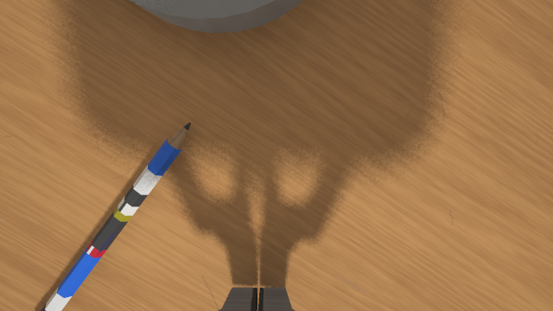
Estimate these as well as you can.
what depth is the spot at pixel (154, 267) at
14.6 cm.
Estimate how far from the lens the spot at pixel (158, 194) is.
14.0 cm.
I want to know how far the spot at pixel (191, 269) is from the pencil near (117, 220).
3.8 cm.
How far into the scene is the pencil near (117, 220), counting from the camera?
13.5 cm.
